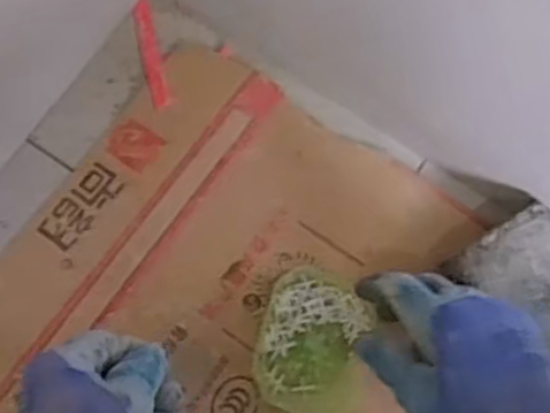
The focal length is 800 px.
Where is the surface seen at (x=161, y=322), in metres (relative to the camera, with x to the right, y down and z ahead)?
(-0.078, 0.080, 0.560)

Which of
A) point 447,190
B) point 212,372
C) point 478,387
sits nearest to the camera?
point 478,387

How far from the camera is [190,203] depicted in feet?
1.92

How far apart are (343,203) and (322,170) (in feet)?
0.10

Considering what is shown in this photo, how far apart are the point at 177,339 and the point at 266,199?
119mm

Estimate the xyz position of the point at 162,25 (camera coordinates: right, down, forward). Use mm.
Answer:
(-89, -144, 631)

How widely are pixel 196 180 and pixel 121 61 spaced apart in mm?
118

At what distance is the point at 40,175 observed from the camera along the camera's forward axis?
0.59 m

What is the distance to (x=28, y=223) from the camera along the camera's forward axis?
57.5 centimetres

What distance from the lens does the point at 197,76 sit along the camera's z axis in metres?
0.61

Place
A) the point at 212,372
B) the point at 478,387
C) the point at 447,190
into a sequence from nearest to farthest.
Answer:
the point at 478,387 < the point at 212,372 < the point at 447,190

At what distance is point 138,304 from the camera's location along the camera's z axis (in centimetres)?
56.3

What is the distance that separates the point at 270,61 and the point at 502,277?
234mm

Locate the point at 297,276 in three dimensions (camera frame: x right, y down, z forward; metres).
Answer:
(0.016, 0.049, 0.565)

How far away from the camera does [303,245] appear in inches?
23.05

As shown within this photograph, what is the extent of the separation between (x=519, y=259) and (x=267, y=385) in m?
0.19

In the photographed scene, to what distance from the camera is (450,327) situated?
17.97 inches

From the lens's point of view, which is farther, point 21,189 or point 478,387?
point 21,189

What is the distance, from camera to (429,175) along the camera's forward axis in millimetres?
613

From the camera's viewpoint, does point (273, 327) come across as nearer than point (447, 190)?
Yes

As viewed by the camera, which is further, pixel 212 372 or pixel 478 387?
pixel 212 372

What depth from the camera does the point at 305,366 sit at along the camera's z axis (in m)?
0.56
